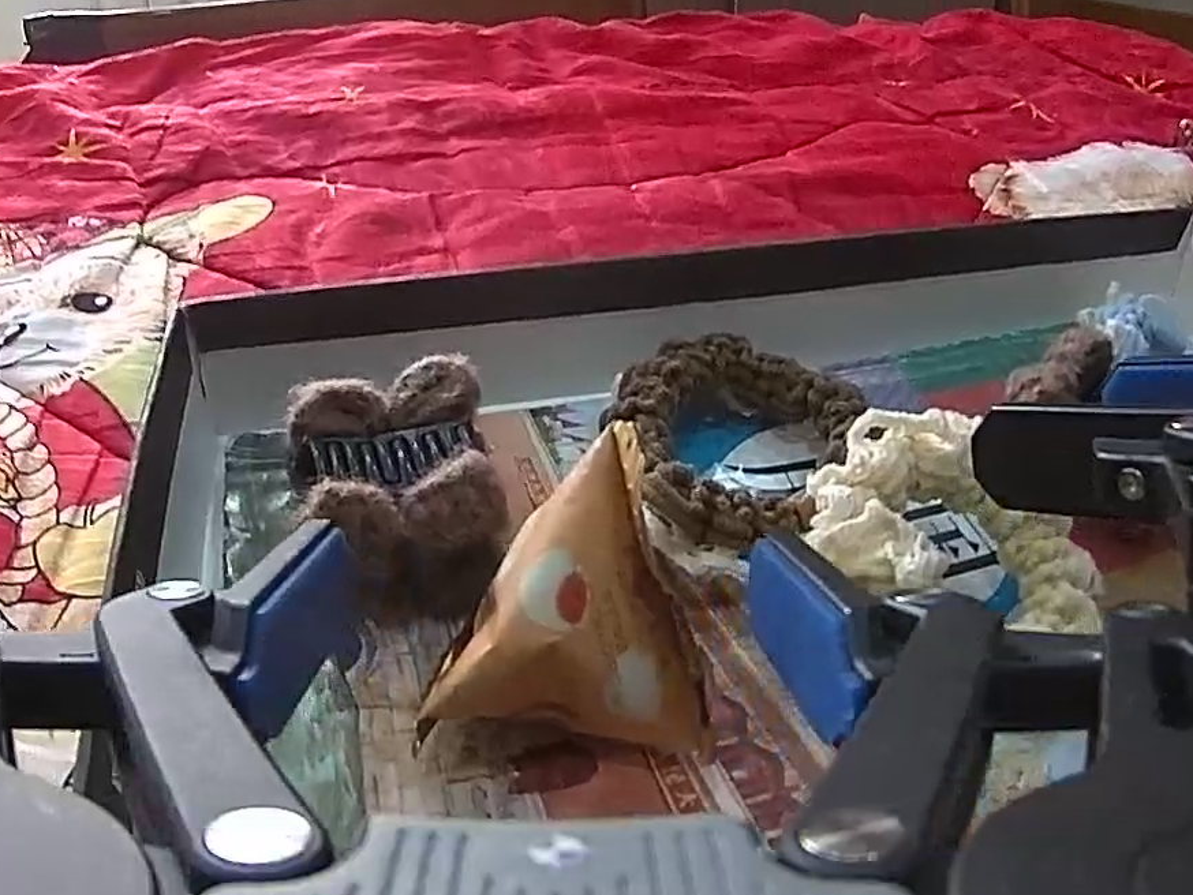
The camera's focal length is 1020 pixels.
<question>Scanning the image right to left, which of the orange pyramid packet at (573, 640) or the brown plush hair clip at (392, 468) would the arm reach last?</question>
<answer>the brown plush hair clip</answer>
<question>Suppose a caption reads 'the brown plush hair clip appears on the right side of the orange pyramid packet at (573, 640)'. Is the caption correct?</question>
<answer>no</answer>
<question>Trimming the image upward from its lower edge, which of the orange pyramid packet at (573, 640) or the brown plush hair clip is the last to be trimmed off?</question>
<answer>the brown plush hair clip</answer>
